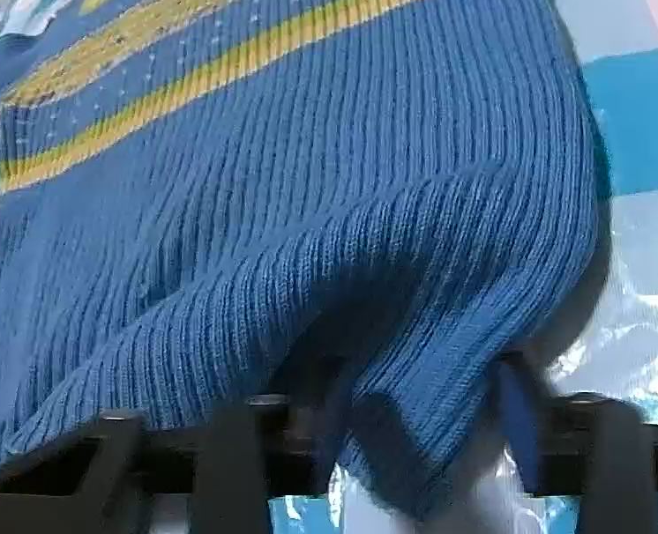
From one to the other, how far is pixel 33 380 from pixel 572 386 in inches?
8.07

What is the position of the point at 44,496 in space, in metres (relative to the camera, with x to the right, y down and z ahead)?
(-0.034, 0.027, 0.068)

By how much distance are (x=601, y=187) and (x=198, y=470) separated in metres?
0.14

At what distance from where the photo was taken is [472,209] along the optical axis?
0.540 feet

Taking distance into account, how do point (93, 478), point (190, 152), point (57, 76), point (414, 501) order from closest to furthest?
point (93, 478) < point (414, 501) < point (190, 152) < point (57, 76)

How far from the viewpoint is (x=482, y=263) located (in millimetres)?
162

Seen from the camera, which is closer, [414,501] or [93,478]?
[93,478]

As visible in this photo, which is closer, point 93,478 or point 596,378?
point 93,478

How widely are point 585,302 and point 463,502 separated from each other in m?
0.06

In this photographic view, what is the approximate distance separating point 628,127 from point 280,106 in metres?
0.14

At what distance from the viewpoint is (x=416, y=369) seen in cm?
14.9

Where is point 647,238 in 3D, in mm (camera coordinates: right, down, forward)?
(83, -7, 159)

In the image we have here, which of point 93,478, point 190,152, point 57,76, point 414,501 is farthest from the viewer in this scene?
point 57,76

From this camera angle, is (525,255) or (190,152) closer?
(525,255)

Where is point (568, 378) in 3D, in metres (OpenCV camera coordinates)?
(0.058, 0.028, 0.154)

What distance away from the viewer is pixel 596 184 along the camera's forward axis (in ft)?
0.57

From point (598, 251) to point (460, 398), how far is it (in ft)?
0.20

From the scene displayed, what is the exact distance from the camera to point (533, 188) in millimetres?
169

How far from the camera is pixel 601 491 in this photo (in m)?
0.07

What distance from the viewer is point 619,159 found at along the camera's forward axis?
174 mm

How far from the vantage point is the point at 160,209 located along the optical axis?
26.5cm

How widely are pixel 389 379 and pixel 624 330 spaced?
60 mm

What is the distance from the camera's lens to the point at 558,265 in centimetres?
15.8
